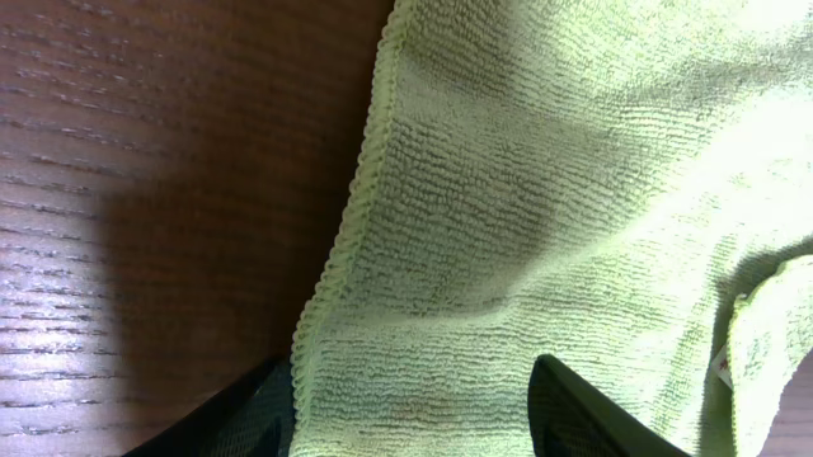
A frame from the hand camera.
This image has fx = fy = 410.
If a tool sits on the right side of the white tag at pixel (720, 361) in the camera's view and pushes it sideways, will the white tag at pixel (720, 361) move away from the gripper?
no
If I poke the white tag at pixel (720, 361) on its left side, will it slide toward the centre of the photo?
no
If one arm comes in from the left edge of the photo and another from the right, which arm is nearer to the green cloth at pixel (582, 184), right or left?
right
